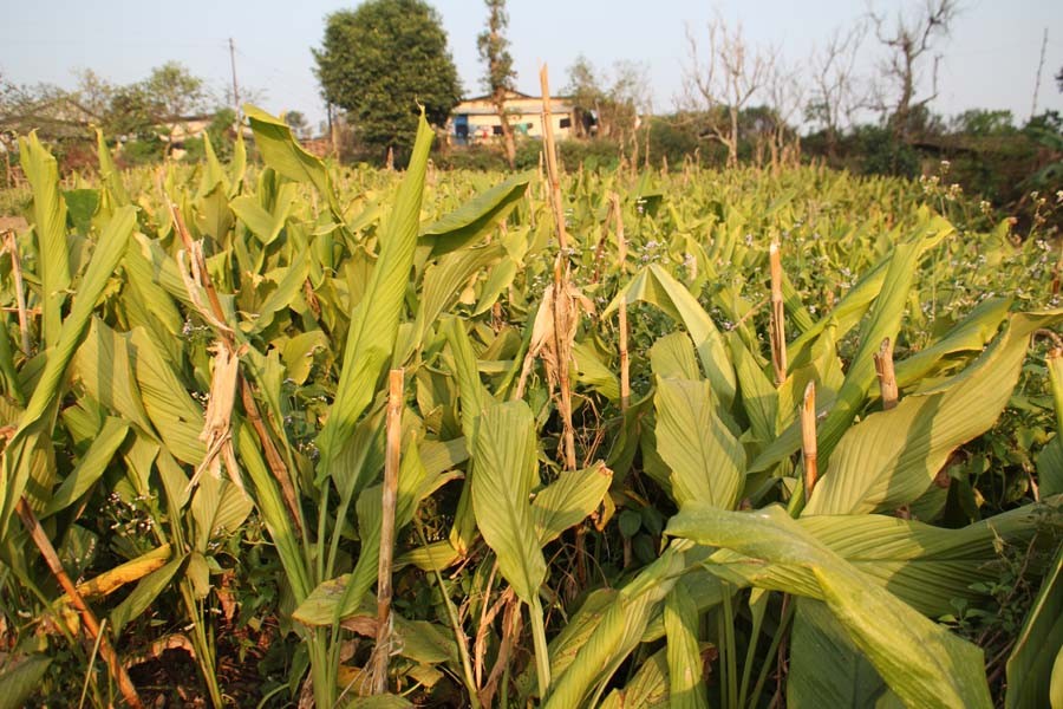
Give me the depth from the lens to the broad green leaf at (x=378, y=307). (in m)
around 1.50 meters
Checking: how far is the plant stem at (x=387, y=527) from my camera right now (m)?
around 1.33 meters
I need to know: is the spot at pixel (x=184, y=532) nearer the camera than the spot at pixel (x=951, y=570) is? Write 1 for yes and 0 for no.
0
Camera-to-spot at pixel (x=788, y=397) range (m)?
around 1.55 meters
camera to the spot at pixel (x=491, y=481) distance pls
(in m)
around 1.39 meters
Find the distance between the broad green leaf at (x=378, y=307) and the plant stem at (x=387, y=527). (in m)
around 0.35 meters
